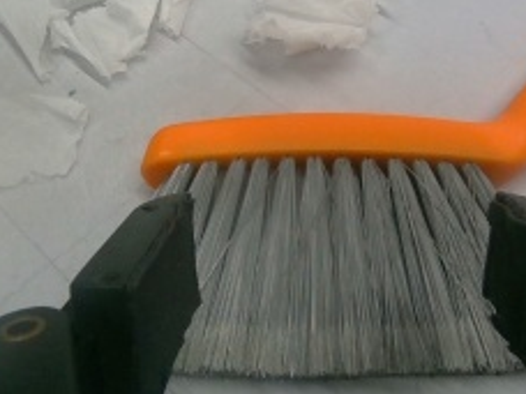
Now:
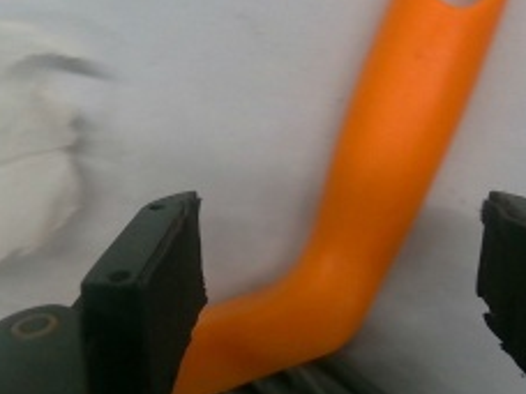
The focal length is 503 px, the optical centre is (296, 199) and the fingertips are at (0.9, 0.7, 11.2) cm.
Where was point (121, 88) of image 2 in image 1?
[398, 27]
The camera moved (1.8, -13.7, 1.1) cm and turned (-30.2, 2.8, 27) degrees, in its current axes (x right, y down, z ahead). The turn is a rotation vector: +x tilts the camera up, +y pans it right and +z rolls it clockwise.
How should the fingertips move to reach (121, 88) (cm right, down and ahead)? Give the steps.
Same point in image 1: (398, 27)
Lens distortion: small
Without the rotation = (398, 27) rotated by (30.2, -2.8, -27) degrees = (202, -409)
Shift in y = -409 − 88 = -497 px
Pixels from centre = -409 − 199 = -608 px
Depth = (focal length × move down − pixels from centre × move ahead) ÷ shift = (503 × (-13.7) − (-608) × 1.1) ÷ (-497) = (-6891.1 − (-668.8)) ÷ (-497) = -6222.3 ÷ (-497) = 12.5 cm
Right of the camera = (x − centre x) × depth ÷ focal length = (121 − 296) × 12.5 ÷ 503 = -4.3 cm
Down from the camera = (y − centre y) × depth ÷ focal length = (88 − 199) × 12.5 ÷ 503 = -2.8 cm
From the fingertips = (right, down, depth) − fingertips = (-4.3, -2.8, 12.5) − (0.9, 0.7, 11.2) = (-5.2, -3.5, 1.3) cm
Between the fingers? no
